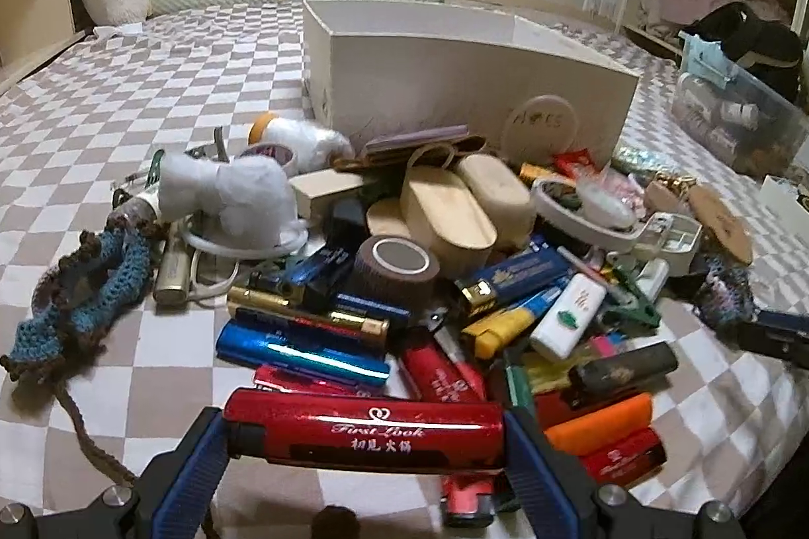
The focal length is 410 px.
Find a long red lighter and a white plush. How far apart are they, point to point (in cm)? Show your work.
Long red lighter: pixel (365, 432), depth ≈ 10.6 cm
White plush: pixel (232, 196), depth ≈ 19.9 cm
Difference across the image ≈ 11.3 cm
Depth difference = 19.9 − 10.6 = 9.3 cm
Distance = √(difference across the image² + depth difference²) = √(11.3² + 9.3²) = 14.6 cm
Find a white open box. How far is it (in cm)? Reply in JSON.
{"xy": [463, 71], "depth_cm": 27.0}
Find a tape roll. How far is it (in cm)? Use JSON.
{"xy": [399, 263], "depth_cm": 20.1}
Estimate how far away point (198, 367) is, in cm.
17.7
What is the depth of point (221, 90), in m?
0.455
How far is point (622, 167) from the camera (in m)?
0.352
